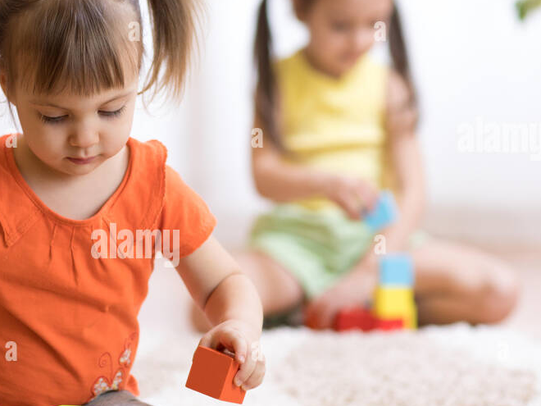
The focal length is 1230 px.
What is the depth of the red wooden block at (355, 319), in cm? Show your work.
Edge pixels: (333, 320), (376, 320)
Actual span ≈ 6.6 cm
Apparent span = 376 - 333 = 43 px
Depth = focal length × actual span / apparent span = 1230 × 6.6 / 43 = 188.8 cm
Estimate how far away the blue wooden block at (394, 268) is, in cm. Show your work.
Edge pixels: (378, 270), (413, 271)
Actual span ≈ 5.4 cm
Apparent span = √((413 - 378)² + (271 - 270)²) = 35 px
Depth = focal length × actual span / apparent span = 1230 × 5.4 / 35 = 189.8 cm
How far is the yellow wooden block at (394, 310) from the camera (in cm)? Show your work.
Edge pixels: (371, 308), (416, 308)
Actual span ≈ 6.9 cm
Apparent span = 416 - 371 = 45 px
Depth = focal length × actual span / apparent span = 1230 × 6.9 / 45 = 188.6 cm
